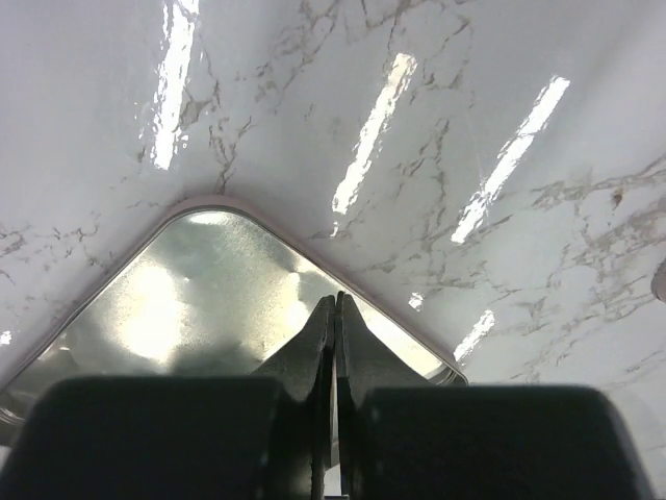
depth at the surface at (133, 275):
159mm
the surface at (98, 453) camera range:
31mm
closest to lens, the surface at (156, 222) or the surface at (99, 480):
The surface at (99, 480)
the surface at (3, 383) or the surface at (521, 185) in front:
The surface at (521, 185)
